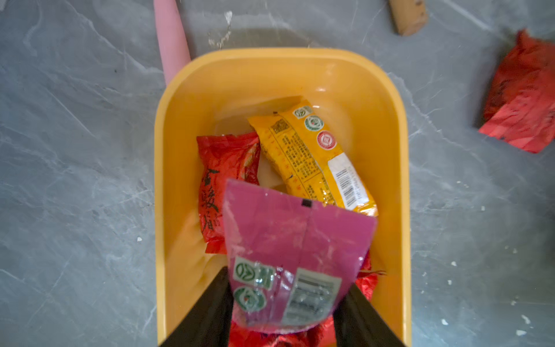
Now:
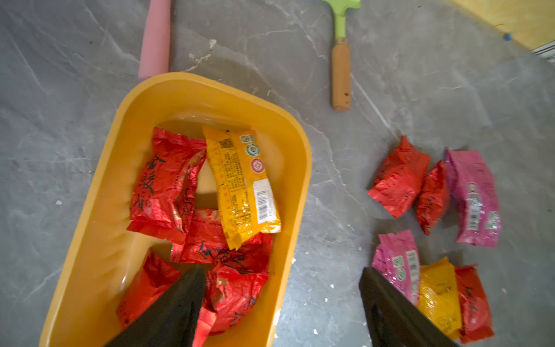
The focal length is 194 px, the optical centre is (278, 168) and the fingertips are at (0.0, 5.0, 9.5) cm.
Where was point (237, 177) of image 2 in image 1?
[306, 163]
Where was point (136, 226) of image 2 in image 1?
[213, 247]
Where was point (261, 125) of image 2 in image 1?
[313, 89]
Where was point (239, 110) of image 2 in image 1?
[284, 78]
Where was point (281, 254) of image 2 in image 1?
[387, 244]
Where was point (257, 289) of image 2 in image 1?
[368, 295]
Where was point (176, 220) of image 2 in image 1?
[251, 233]
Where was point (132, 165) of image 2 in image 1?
[188, 184]
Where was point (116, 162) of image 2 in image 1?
[171, 184]
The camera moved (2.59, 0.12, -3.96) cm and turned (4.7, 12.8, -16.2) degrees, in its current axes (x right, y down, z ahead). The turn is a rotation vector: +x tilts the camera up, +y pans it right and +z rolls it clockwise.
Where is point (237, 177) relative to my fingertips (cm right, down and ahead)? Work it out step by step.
Match in image 1: (306, 163)
Lens distortion: small
With the camera's turn undone = (306, 163) rotated by (-4.7, -12.8, 16.2) degrees = (261, 181)
Parallax in x = 261 − 237 = 24 px
Pixels from centre = 261 − 278 = -17 px
Depth = (focal length × move right − pixels from centre × move ahead) / parallax = (194 × 2.59 − (-17) × (-3.96)) / 24 = (502.46 − 67.32) / 24 = 435.14 / 24 = 18.1 cm
Right of the camera = (x − centre x) × depth / focal length = (237 − 278) × 18.1 / 194 = -3.8 cm
Down from the camera = (y − centre y) × depth / focal length = (177 − 168) × 18.1 / 194 = 0.8 cm
From the fingertips = (right, down, depth) − fingertips = (-3.8, 0.8, 18.1) − (0.0, 5.0, 9.5) = (-3.8, -4.2, 8.6) cm
Would the fingertips close on that exact spot? no
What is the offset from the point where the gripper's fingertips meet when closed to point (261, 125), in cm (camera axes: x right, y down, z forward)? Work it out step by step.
Match in image 1: (313, 89)
Lens distortion: small
With the camera's turn undone = (313, 89) rotated by (-4.7, -12.8, 16.2) degrees = (287, 115)
Parallax in x = 287 − 261 = 26 px
Pixels from centre = 287 − 278 = 9 px
Depth = (focal length × move right − pixels from centre × move ahead) / parallax = (194 × 2.59 − 9 × (-3.96)) / 26 = (502.46 − (-35.64)) / 26 = 538.1 / 26 = 20.7 cm
Right of the camera ≈ -1.8 cm
Down from the camera ≈ -4.3 cm
From the fingertips = (right, down, depth) − fingertips = (-1.8, -4.3, 20.7) − (0.0, 5.0, 9.5) = (-1.8, -9.3, 11.2) cm
Would the fingertips close on that exact spot? no
